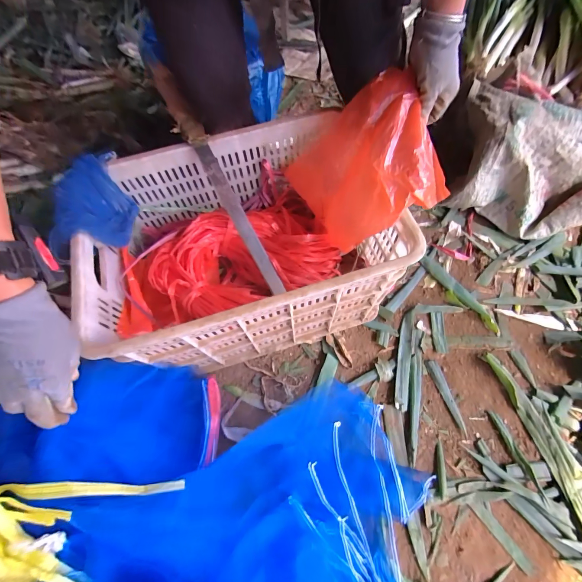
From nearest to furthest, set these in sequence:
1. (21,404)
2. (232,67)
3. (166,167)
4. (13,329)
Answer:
(13,329)
(21,404)
(232,67)
(166,167)

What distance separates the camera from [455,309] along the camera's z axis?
72.1cm

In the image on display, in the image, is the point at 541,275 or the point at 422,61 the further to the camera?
the point at 541,275

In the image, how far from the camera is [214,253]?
63.2 cm

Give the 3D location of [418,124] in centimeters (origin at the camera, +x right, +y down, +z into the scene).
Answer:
(18.9, -24.7, 44.7)

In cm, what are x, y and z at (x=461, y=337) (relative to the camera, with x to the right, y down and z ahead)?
(40.1, 10.9, 70.6)

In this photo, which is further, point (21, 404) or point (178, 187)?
point (178, 187)

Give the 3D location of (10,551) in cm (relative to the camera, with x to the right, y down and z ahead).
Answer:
(-28.6, 26.5, 30.6)

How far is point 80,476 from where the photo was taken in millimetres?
358

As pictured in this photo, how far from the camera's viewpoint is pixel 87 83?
1.020m

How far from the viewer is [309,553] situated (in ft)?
1.547

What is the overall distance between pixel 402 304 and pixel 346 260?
19.4cm

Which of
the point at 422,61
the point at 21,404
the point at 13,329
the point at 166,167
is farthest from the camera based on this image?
the point at 166,167

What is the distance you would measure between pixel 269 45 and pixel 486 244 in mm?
679

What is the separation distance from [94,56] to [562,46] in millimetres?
1638

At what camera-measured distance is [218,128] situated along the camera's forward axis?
0.512 metres

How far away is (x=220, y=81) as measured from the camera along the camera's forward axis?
462 mm

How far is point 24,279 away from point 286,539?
50.3 centimetres

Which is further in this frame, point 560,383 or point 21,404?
point 560,383

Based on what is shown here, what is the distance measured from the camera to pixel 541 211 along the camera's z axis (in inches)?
30.76

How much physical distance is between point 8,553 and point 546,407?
87.1cm

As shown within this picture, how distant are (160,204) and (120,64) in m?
0.888

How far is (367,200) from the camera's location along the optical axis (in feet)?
1.557
